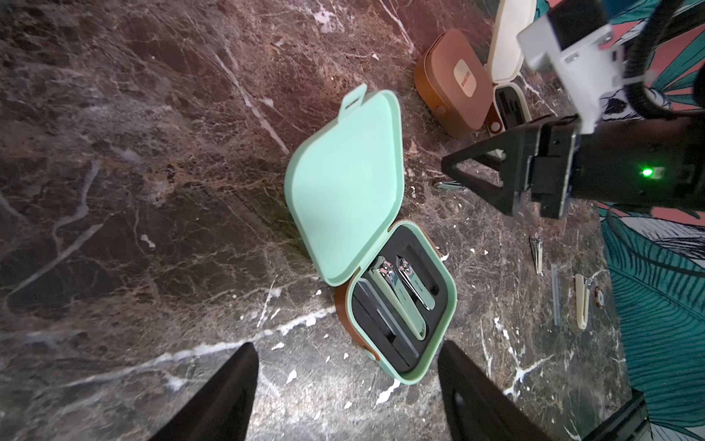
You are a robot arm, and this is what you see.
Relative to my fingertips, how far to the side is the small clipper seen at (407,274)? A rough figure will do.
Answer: right by 56 millimeters
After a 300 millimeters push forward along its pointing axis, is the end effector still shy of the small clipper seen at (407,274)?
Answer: no
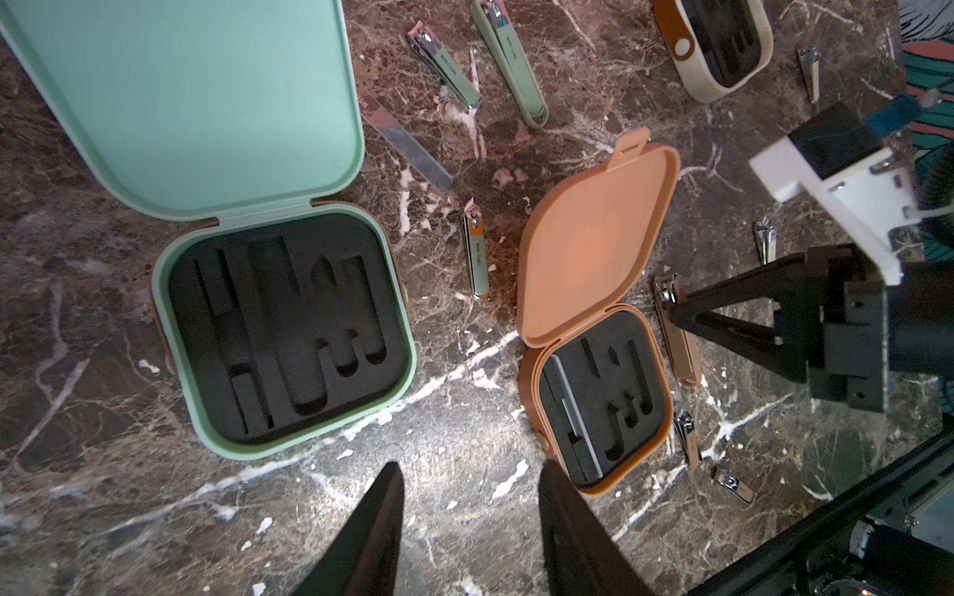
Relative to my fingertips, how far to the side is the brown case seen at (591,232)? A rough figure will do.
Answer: right by 66 millimeters
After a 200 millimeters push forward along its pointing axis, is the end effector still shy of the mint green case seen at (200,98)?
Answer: no
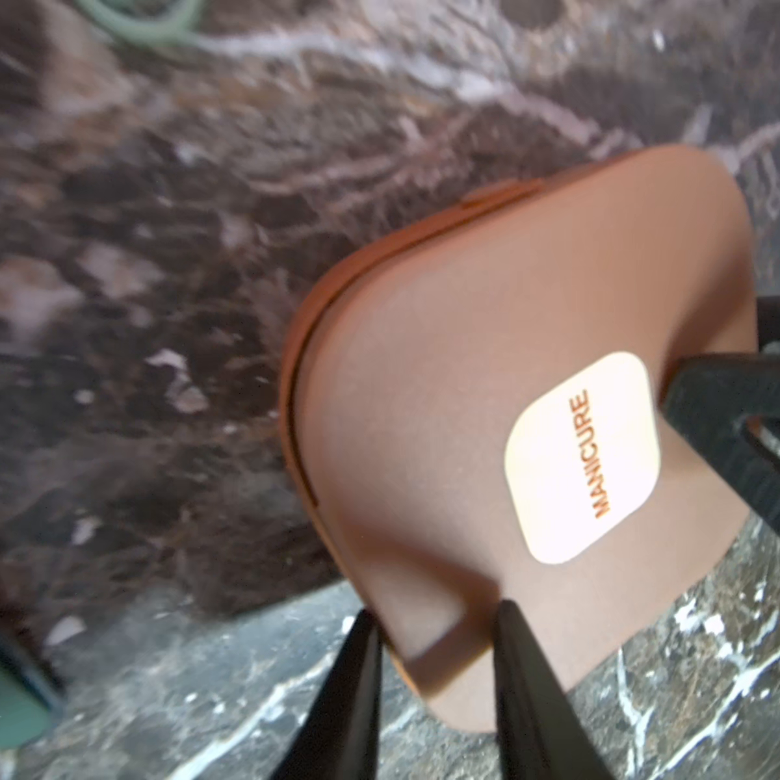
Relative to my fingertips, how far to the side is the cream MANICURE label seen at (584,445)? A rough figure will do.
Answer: right by 31 millimeters
